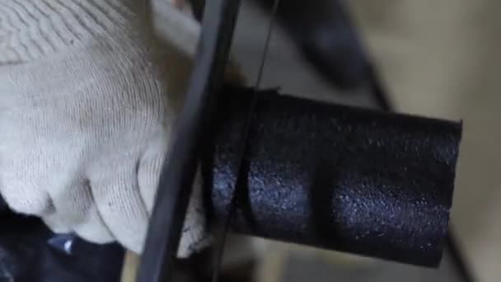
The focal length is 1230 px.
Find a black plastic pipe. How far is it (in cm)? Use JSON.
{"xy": [335, 176], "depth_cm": 54.2}
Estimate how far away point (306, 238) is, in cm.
56.8
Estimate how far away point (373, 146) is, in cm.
54.5
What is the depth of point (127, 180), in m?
0.53
